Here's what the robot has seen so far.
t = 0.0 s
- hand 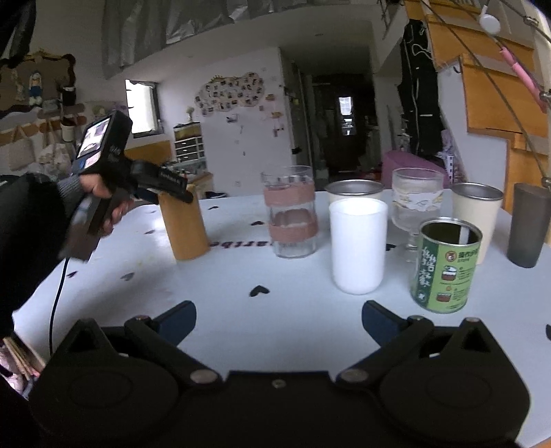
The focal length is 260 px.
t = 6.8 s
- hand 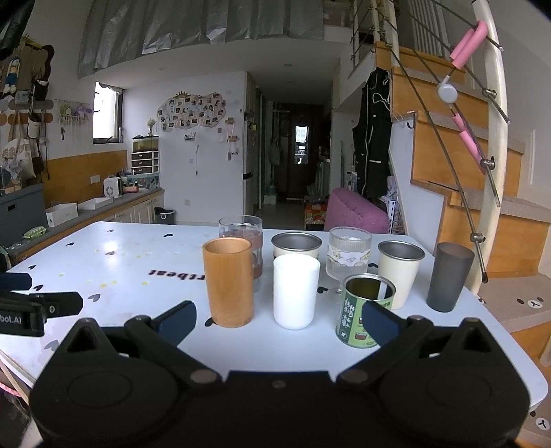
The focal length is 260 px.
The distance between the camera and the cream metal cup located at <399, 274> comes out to 37.6 cm.
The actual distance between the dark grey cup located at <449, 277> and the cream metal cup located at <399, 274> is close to 9.6 cm.
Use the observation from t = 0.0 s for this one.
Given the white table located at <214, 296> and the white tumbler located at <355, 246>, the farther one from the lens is the white table.
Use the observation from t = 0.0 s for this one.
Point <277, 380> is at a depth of 5.4 cm.
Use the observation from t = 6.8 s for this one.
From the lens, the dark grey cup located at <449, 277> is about 36.2 cm away.
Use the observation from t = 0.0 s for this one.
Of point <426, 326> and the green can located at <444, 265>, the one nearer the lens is point <426, 326>.
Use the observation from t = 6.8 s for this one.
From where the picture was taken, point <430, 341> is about 7.4 cm away.
